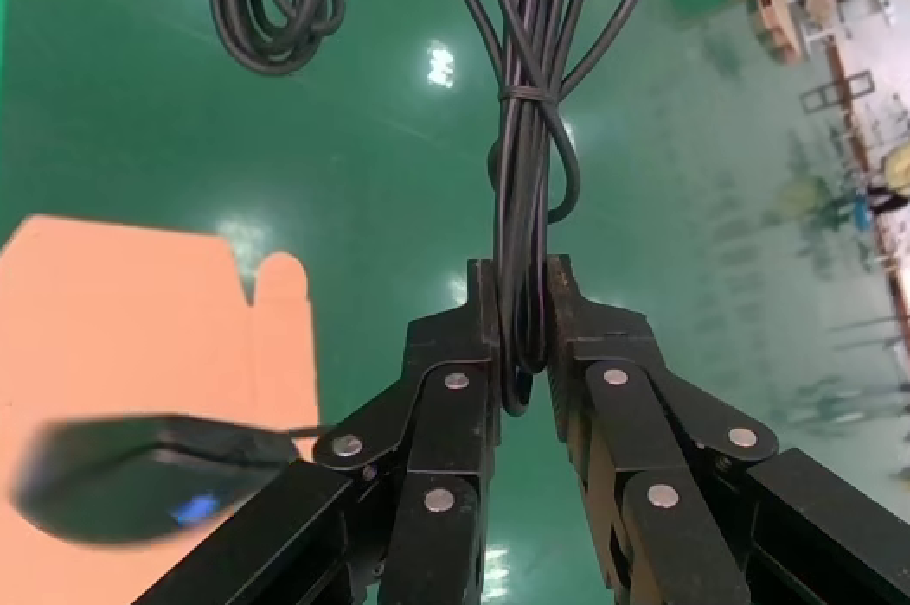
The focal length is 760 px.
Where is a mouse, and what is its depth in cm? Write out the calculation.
Pixel: (142, 479)
Opposite edges: (169, 413), (169, 540)
Size in the image = 540 − 413 = 127 px
Real size ≈ 7.7 cm
Distance = focal length × real size ÷ size in the image = 760 × 7.7 ÷ 127 = 46.1 cm
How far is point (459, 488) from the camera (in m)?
0.092
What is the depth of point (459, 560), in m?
0.081
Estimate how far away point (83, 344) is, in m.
0.454
